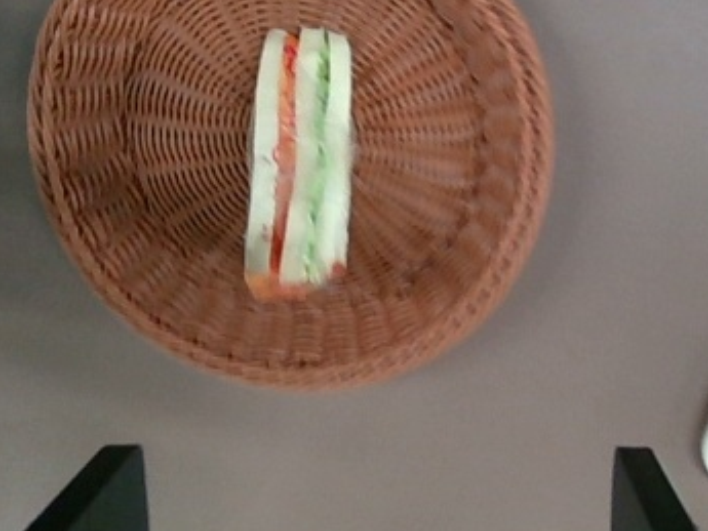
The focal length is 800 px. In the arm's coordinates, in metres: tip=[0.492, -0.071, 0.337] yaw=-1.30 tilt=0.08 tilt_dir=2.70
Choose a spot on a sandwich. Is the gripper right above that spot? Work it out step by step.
Sandwich: pixel (300, 191)
Going straight down, the gripper lands at: (451, 165)
Offset right in the picture ≈ -0.073 m
Offset up in the picture ≈ 0.004 m
Picture right, in the arm's axes = (cos(yaw), sin(yaw)) = (cos(-1.30), sin(-1.30)) = (0.267, -0.964)
Picture up, in the arm's axes = (-sin(yaw), cos(yaw)) = (0.964, 0.267)
Move = offset right * picture right + offset up * picture up = -0.073 * (0.267, -0.964) + 0.004 * (0.964, 0.267) = (-0.016, 0.071) m
Goal = tip + move = (0.492, -0.071) + (-0.016, 0.071) = (0.476, 0.000) m
Distance to move = sqrt((-0.016)^2 + 0.071^2) = 0.073 m
Lined up (within 0.02 m)? 0.073 >= 0.02, so no
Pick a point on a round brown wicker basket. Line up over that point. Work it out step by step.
Round brown wicker basket: pixel (134, 29)
Going straight down, the gripper lands at: (451, 165)
Offset right in the picture ≈ -0.186 m
Offset up in the picture ≈ 0.084 m
Picture right, in the arm's axes = (cos(yaw), sin(yaw)) = (cos(-1.30), sin(-1.30)) = (0.267, -0.964)
Picture up, in the arm's axes = (-sin(yaw), cos(yaw)) = (0.964, 0.267)
Move = offset right * picture right + offset up * picture up = -0.186 * (0.267, -0.964) + 0.084 * (0.964, 0.267) = (0.031, 0.202) m
Goal = tip + move = (0.492, -0.071) + (0.031, 0.202) = (0.523, 0.131) m
Distance to move = sqrt(0.031^2 + 0.202^2) = 0.204 m
Already lined up (within 0.02 m)? 0.204 >= 0.02, so no
